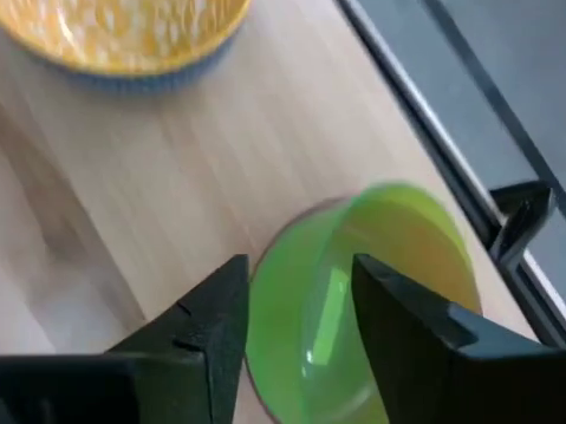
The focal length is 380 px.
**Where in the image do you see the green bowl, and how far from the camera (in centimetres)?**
(294, 302), 15.1 cm

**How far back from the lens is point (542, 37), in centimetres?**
174.4

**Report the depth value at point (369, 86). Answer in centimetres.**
25.1

